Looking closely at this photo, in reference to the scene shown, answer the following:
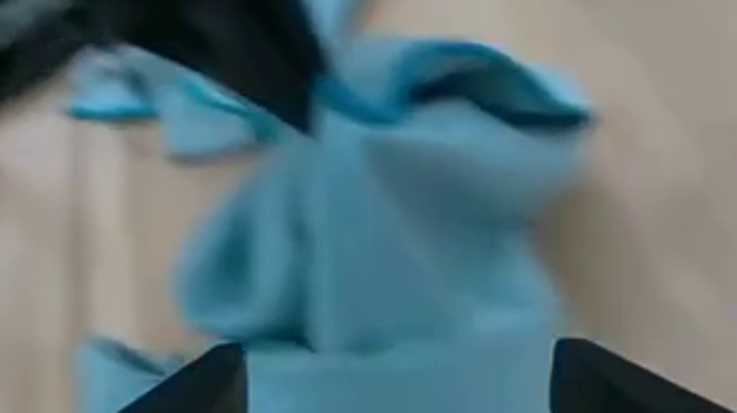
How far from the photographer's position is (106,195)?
572mm

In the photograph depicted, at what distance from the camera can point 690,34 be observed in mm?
434

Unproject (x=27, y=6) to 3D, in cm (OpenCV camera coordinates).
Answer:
(-9.8, -5.7, 21.8)

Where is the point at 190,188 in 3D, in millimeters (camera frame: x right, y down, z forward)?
(-125, -12, 537)

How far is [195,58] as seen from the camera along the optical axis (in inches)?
9.97

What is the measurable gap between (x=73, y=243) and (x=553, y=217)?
0.348m

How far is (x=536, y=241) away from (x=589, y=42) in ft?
0.427

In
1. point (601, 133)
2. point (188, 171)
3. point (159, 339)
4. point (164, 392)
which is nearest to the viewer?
point (164, 392)

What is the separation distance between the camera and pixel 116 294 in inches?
20.25

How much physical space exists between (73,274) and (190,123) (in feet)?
0.450

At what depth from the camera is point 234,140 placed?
52.4 cm

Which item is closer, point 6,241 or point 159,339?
point 159,339

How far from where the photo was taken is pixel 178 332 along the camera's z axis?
473mm

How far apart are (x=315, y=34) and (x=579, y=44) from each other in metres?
0.260

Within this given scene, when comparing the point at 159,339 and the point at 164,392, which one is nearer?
the point at 164,392

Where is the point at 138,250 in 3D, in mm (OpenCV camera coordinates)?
(-160, 31, 527)

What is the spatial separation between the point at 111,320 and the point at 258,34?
1.067 feet

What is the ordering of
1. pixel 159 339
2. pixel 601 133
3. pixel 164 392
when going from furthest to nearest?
pixel 159 339 > pixel 601 133 > pixel 164 392

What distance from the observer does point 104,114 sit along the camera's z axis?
2.019 feet

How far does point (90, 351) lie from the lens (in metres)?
0.388

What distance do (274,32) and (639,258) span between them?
0.225 metres

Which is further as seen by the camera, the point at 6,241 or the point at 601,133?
the point at 6,241

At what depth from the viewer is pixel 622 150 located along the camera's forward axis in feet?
1.357
